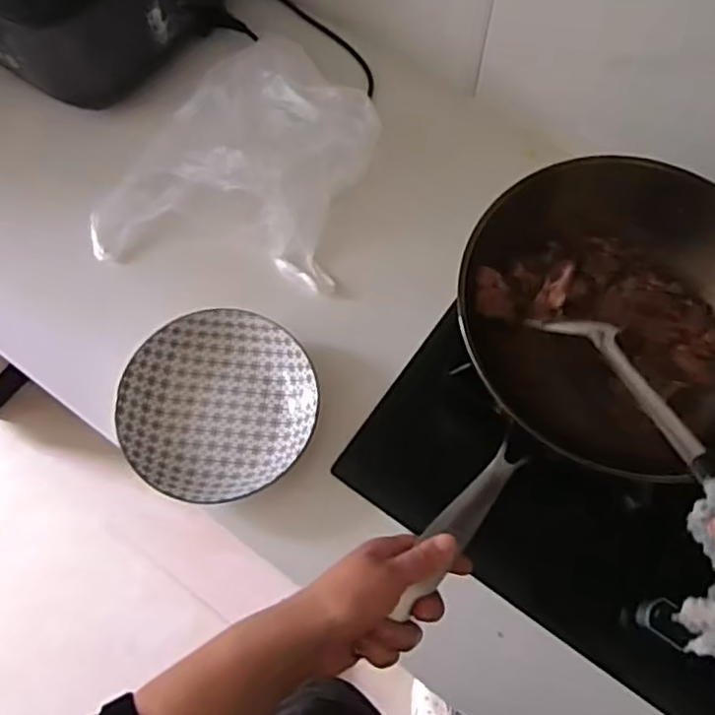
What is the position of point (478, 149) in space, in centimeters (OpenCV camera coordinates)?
(16.6, -28.7, 91.7)

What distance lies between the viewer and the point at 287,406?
2.351 feet

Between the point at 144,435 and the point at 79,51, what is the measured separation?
1.471 ft

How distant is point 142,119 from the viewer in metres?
1.01

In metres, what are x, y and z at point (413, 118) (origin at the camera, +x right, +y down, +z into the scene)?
(0.075, -0.321, 0.896)

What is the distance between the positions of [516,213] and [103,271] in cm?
77.8

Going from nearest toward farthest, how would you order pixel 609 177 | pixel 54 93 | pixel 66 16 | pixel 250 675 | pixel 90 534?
pixel 250 675 → pixel 609 177 → pixel 66 16 → pixel 54 93 → pixel 90 534

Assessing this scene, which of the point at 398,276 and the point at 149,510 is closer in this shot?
the point at 398,276

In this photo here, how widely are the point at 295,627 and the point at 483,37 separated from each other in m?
0.71

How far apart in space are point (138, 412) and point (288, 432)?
159 millimetres

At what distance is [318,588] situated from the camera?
17.17 inches

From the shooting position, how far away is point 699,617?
396 mm

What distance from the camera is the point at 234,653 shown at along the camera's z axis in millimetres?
403

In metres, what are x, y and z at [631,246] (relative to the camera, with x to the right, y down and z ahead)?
(0.272, -0.110, 0.661)

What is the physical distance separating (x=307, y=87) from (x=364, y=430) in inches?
15.73

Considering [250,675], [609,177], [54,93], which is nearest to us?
[250,675]

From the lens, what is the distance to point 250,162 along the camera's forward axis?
76.6 cm

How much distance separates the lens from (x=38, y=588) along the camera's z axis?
1490mm

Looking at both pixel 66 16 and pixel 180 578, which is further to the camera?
pixel 180 578

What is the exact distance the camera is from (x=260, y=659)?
0.41 meters

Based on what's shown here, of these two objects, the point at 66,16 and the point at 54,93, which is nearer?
the point at 66,16

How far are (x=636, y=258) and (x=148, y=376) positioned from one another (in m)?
0.52

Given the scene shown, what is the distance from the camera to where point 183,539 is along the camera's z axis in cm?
150.7
